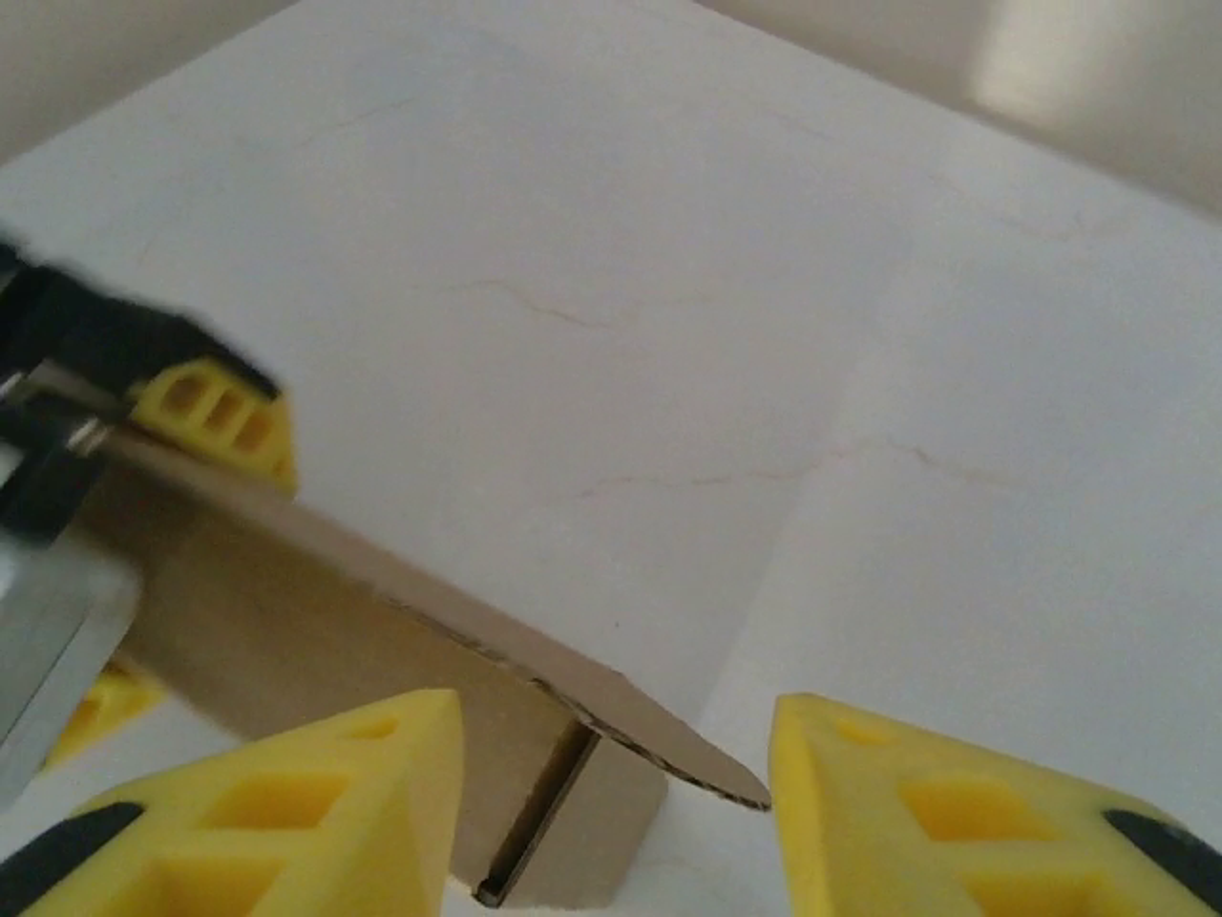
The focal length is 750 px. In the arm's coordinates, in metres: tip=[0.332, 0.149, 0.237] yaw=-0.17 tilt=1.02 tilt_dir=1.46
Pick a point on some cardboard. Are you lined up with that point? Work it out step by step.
Cardboard: pixel (277, 619)
Going straight down, the gripper lands at: (673, 856)
Error right in the picture ≈ -0.086 m
Error up in the picture ≈ 0.039 m
Picture right, in the arm's axes = (cos(yaw), sin(yaw)) = (cos(-0.17), sin(-0.17)) = (0.986, -0.169)
Picture up, in the arm's axes = (-sin(yaw), cos(yaw)) = (0.169, 0.986)
Move = error right · picture right + error up · picture up = -0.086 · (0.986, -0.169) + 0.039 · (0.169, 0.986) = (-0.078, 0.053) m
New position = tip + move = (0.332, 0.149) + (-0.078, 0.053) = (0.254, 0.202) m
Distance to move = √((-0.078)² + 0.053²) = 0.094 m
Lined up (within 0.02 m)? 0.094 ≥ 0.02, so no
